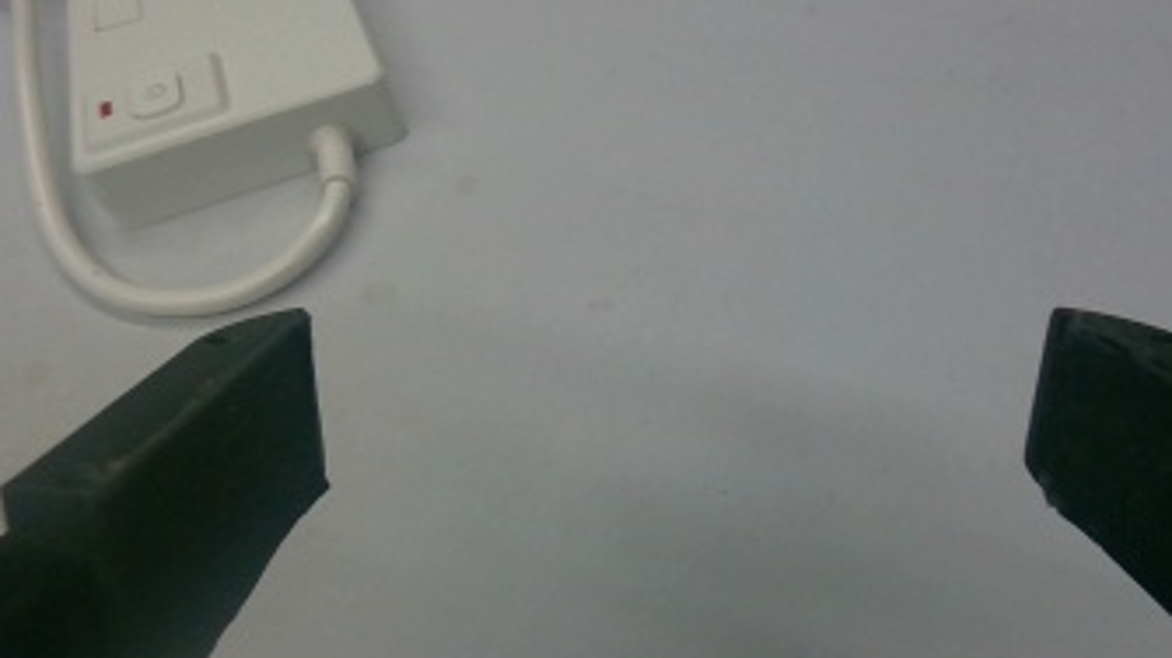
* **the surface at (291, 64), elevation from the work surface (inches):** 1
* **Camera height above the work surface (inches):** 6
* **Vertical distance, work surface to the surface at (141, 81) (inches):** 1
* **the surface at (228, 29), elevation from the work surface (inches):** 1
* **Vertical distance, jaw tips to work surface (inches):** 3
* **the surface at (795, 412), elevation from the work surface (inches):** 0
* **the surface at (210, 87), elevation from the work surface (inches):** 1
